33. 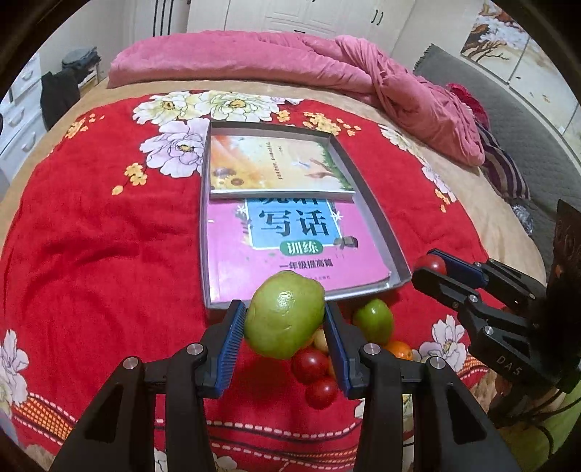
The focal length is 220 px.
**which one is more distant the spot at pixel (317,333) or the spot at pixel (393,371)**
The spot at pixel (317,333).

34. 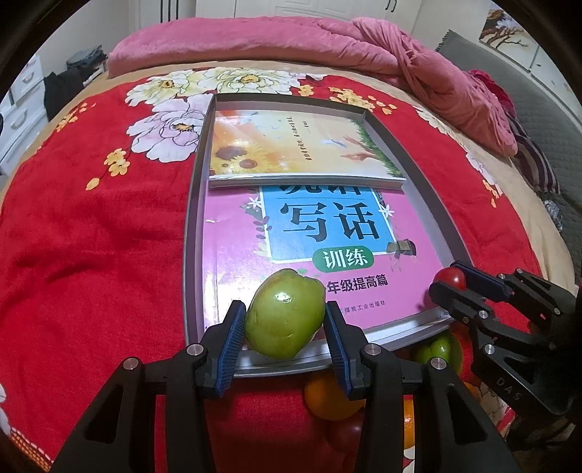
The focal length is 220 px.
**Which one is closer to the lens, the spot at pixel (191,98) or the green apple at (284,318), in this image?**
The green apple at (284,318).

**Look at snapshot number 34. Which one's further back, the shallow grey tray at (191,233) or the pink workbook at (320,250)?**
The pink workbook.

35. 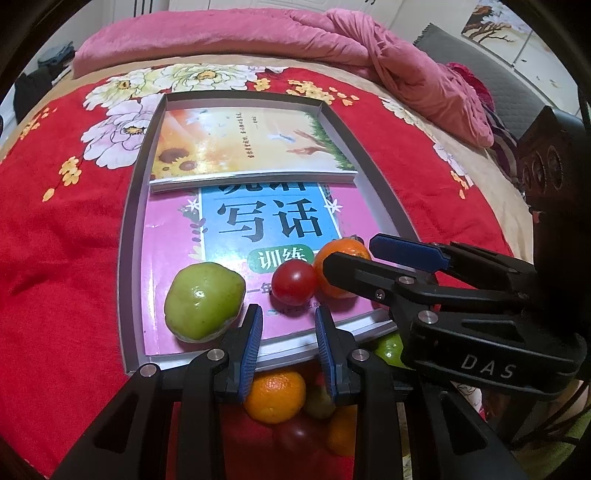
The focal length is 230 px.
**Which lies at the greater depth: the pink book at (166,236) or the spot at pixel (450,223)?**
The spot at pixel (450,223).

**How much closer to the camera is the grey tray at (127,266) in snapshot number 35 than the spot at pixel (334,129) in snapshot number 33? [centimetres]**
30.6 cm.

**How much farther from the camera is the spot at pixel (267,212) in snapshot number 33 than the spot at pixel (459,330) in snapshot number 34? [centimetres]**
11.8 cm.

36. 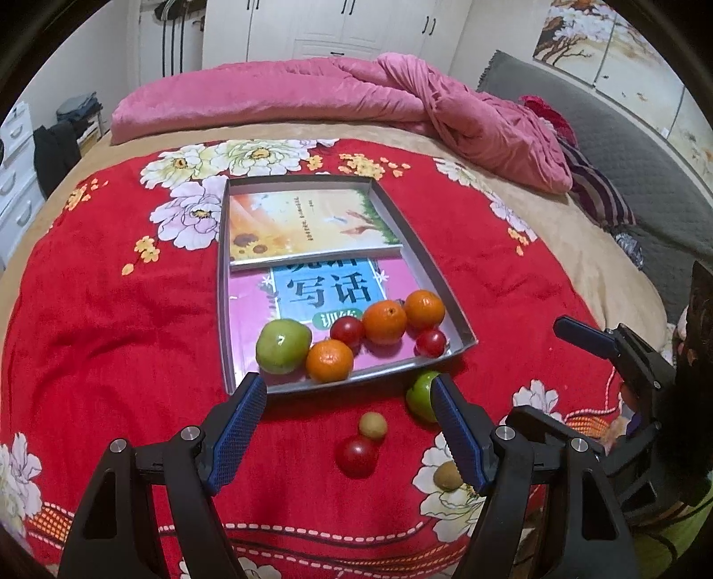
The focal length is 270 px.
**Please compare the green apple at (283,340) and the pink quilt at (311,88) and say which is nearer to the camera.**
The green apple.

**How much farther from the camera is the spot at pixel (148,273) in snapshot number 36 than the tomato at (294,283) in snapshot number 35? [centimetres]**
10.0 cm.

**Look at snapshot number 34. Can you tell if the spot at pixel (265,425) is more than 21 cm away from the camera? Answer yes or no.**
No.

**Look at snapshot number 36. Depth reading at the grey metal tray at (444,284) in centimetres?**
28.8 cm.

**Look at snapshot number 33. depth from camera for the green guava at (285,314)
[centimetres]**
10.1 cm.

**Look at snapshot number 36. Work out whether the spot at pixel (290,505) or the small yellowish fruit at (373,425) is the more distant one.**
The small yellowish fruit at (373,425).

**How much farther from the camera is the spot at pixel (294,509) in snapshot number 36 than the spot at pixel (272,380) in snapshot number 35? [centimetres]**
5.1 cm.

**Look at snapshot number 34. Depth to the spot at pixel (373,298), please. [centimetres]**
15.5 cm.

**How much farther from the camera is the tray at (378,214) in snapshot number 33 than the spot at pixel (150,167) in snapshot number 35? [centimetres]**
12.7 cm.

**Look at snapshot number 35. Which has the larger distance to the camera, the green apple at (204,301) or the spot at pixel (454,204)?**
The spot at pixel (454,204).

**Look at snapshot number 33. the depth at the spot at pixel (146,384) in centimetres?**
6.0 cm.

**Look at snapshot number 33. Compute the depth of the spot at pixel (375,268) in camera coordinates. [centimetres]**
26.7 cm.

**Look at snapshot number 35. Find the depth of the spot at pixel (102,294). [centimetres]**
12.1 cm.

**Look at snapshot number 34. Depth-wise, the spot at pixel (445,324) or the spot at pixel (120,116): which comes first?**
The spot at pixel (445,324).

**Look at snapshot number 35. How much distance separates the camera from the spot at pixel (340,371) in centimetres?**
7.1 cm.

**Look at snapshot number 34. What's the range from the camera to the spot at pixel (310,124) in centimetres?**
25.1 cm.

